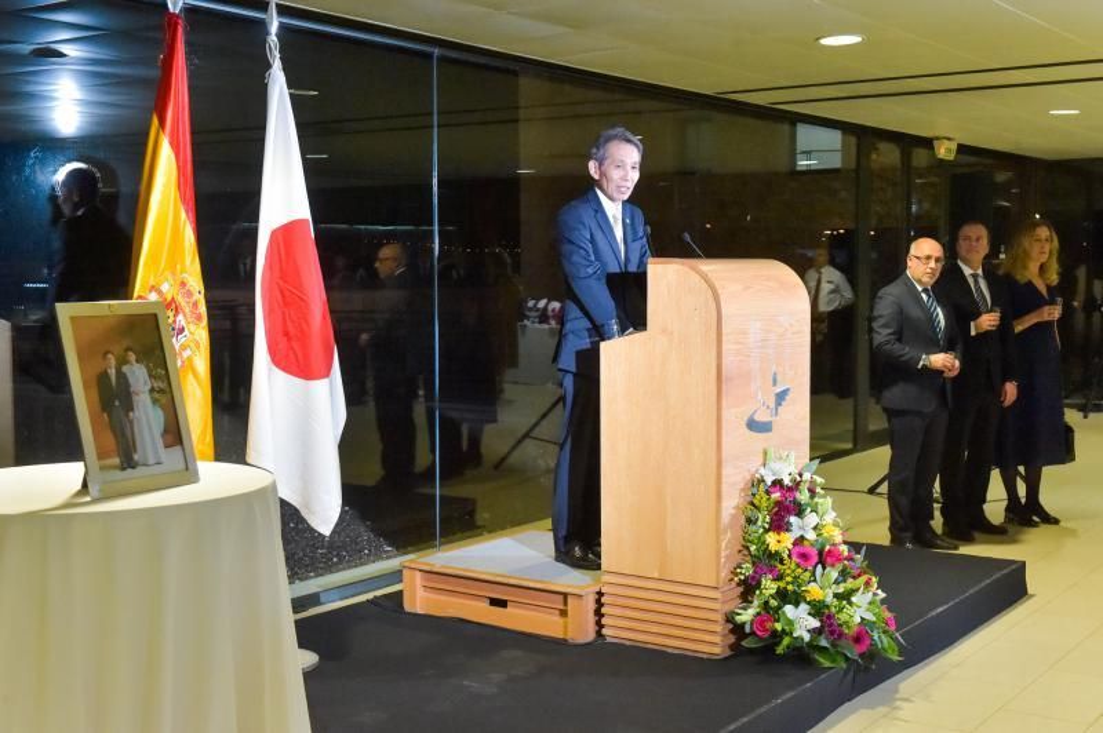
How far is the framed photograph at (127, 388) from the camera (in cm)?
245.3
